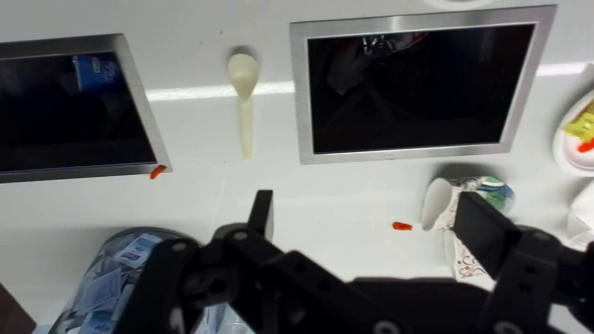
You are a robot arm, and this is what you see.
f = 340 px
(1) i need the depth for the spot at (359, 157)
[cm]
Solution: Close to 46.7 cm.
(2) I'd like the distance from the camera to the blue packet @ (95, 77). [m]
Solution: About 0.403 m.
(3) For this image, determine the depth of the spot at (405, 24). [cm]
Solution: I'd say 37.1 cm.
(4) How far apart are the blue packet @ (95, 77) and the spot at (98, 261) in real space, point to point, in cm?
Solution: That's roughly 26.1 cm.
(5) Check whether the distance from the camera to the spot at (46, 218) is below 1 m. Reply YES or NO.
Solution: YES
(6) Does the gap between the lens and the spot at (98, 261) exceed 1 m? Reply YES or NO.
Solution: NO
